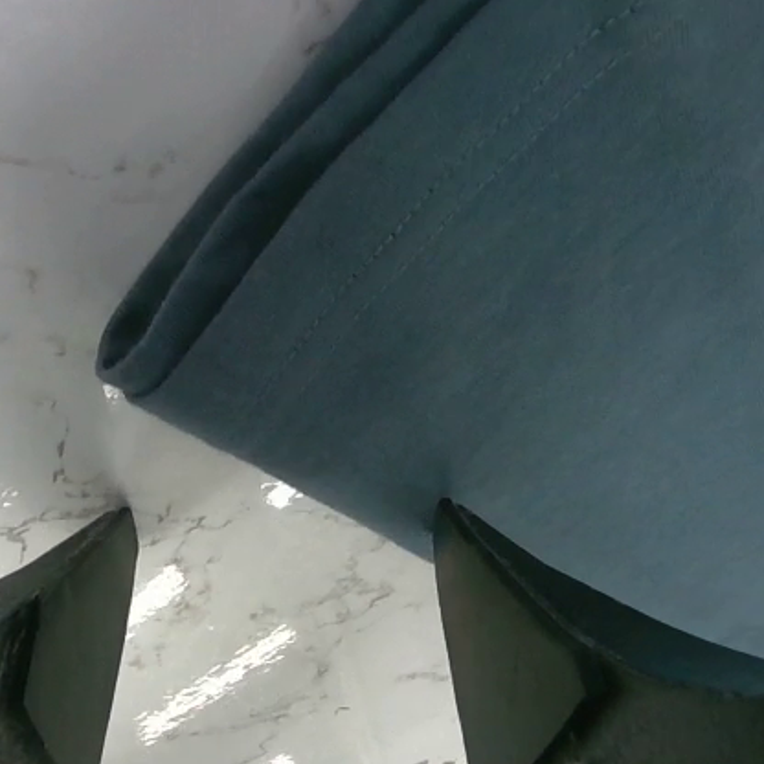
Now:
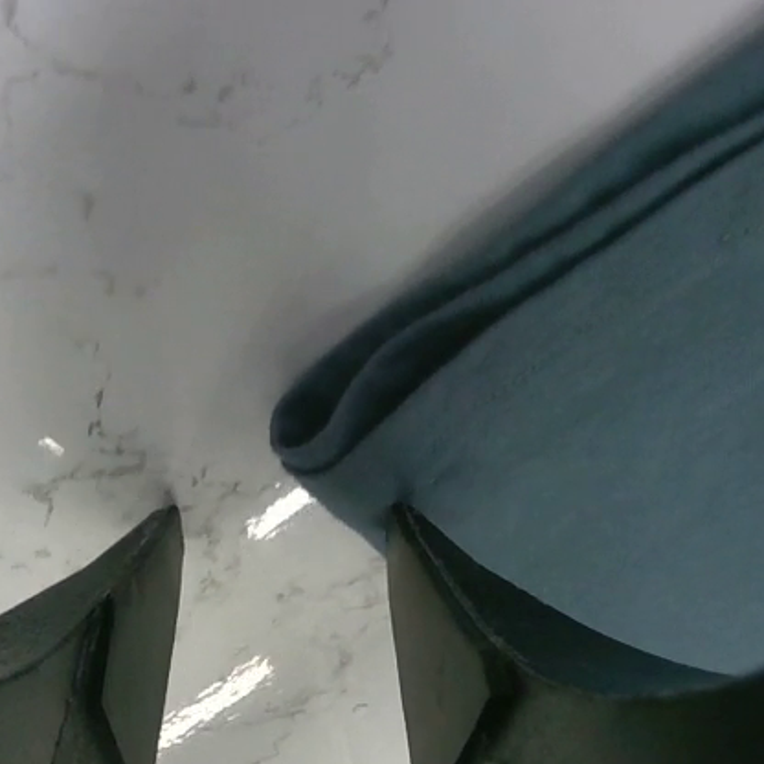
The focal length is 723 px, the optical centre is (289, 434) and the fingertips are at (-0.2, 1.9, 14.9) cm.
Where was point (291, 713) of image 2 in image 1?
[275, 717]
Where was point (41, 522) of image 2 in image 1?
[16, 559]
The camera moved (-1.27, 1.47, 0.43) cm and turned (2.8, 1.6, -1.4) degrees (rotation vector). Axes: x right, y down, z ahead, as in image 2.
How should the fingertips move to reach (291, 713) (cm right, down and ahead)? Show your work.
Match in image 1: (275, 717)
Lens distortion: small
With the camera's turn undone = (275, 717) rotated by (-2.8, -1.6, 1.4) degrees = (247, 758)
Parallax in y = 758 - 713 = 45 px
Pixels from centre = 758 - 434 = 324 px
Depth = (focal length × move down - pixels from centre × move ahead) / parallax = (723 × 1.47 - 324 × 0.43) / 45 = (1062.81 - 139.32) / 45 = 923.49 / 45 = 20.5 cm
Right of the camera = (x - centre x) × depth / focal length = (291 - 289) × 20.5 / 723 = 0.1 cm
Down from the camera = (y - centre y) × depth / focal length = (713 - 434) × 20.5 / 723 = 7.9 cm
From the fingertips = (right, down, depth) - fingertips = (0.1, 7.9, 20.5) - (-0.2, 1.9, 14.9) = (0.3, 6.0, 5.6) cm
Would closing now pinch that exact spot? no
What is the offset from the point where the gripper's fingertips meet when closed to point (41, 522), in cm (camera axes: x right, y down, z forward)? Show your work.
Match in image 1: (16, 559)
Lens distortion: small
With the camera's turn undone = (16, 559) rotated by (-2.8, -1.6, 1.4) degrees = (-14, 590)
Parallax in y = 590 - 522 = 68 px
Pixels from centre = 590 - 434 = 156 px
Depth = (focal length × move down - pixels from centre × move ahead) / parallax = (723 × 1.47 - 156 × 0.43) / 68 = (1062.81 - 67.08) / 68 = 995.73 / 68 = 14.6 cm
Right of the camera = (x - centre x) × depth / focal length = (41 - 289) × 14.6 / 723 = -5.0 cm
Down from the camera = (y - centre y) × depth / focal length = (522 - 434) × 14.6 / 723 = 1.8 cm
From the fingertips = (right, down, depth) - fingertips = (-5.0, 1.8, 14.6) - (-0.2, 1.9, 14.9) = (-4.8, -0.1, -0.3) cm
Would closing now pinch that exact spot? maybe
